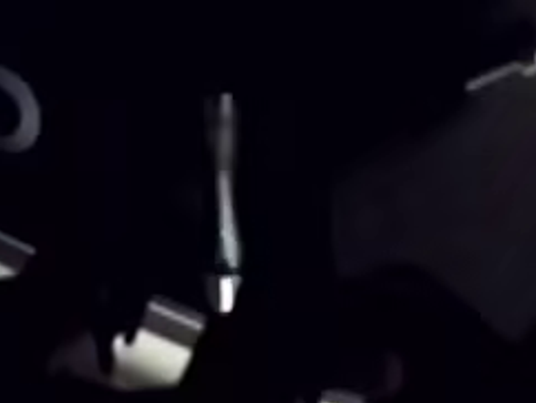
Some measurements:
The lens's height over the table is 156 mm.
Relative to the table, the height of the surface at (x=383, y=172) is 0 mm.
